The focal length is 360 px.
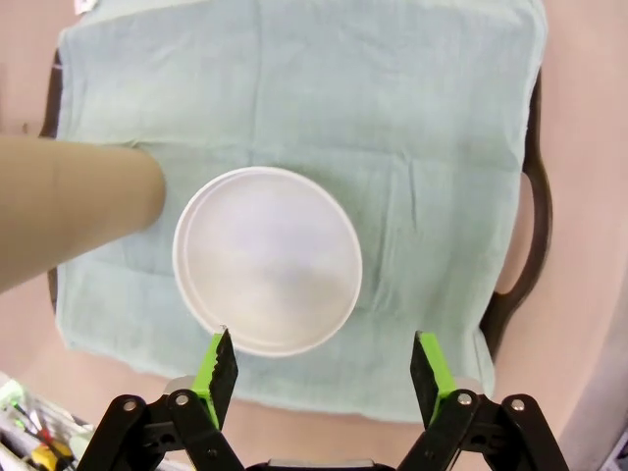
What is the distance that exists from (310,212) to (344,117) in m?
0.07

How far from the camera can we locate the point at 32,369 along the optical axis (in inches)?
13.81

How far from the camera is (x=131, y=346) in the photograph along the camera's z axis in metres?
0.27

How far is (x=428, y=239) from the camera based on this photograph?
231 mm

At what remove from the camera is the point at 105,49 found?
225 mm

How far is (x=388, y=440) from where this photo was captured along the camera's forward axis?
0.28 metres

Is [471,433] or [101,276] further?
[101,276]

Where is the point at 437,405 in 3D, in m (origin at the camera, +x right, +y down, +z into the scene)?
(0.039, 0.052, 0.101)

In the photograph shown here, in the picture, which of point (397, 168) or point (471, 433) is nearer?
point (471, 433)

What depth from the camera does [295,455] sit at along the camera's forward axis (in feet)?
0.99

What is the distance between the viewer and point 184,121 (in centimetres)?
24.1

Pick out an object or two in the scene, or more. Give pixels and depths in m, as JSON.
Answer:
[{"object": "mat", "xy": [392, 118], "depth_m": 0.218}, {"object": "white bowl", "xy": [267, 259], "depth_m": 0.249}]

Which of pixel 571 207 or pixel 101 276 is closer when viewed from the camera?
pixel 571 207

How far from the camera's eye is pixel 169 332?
0.27 meters

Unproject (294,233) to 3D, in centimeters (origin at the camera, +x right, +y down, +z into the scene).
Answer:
(-1.4, -0.7, 24.3)

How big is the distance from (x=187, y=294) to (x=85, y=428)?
614 mm

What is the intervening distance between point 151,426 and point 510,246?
0.24 meters

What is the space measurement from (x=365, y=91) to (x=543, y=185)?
13.0cm
